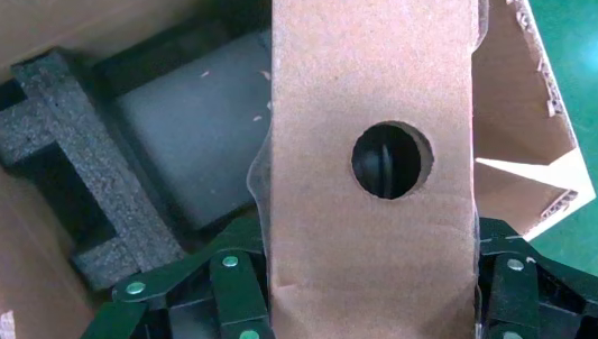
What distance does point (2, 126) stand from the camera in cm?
37.2

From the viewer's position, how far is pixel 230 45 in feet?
1.638

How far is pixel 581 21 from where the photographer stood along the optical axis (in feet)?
1.822

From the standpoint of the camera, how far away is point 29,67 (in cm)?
36.6

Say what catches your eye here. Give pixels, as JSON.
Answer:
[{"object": "black foam insert", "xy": [73, 184]}]

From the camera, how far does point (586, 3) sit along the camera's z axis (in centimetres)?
55.3

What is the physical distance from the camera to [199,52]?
1.625 feet

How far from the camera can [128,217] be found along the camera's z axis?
389mm
